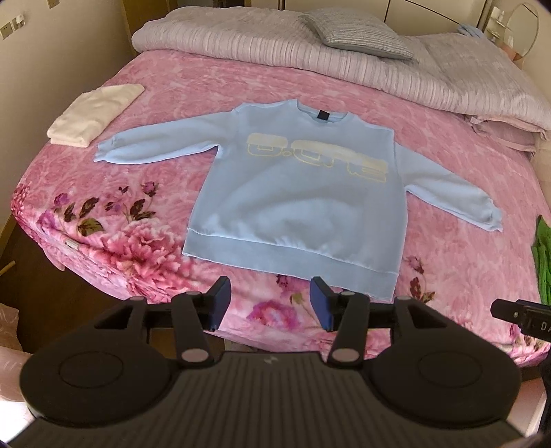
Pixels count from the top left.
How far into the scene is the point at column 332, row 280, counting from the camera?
Approximately 45.8 centimeters
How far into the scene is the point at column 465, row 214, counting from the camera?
Approximately 55.3 centimeters
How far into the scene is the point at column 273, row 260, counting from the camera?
Approximately 47.4 centimeters
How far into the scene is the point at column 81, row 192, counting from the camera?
Approximately 52.5 centimeters
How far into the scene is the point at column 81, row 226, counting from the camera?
Approximately 47.8 centimeters
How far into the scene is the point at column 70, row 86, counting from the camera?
Approximately 116.2 centimeters
